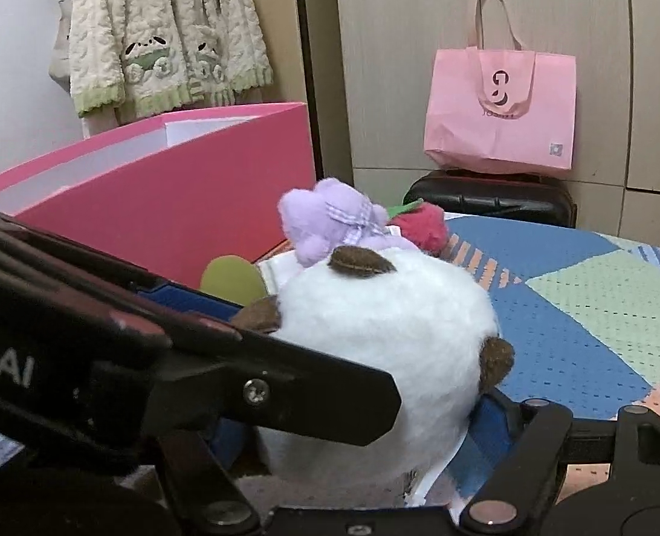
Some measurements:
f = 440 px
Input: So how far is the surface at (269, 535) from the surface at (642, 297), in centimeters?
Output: 30.1 centimeters.
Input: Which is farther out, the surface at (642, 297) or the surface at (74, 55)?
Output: The surface at (74, 55).
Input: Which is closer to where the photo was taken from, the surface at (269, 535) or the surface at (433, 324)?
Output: The surface at (269, 535).
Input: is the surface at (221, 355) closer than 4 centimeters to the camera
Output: No.
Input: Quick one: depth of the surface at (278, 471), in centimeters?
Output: 11.3 centimeters.
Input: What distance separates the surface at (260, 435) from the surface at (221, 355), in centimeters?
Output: 5.0 centimeters.
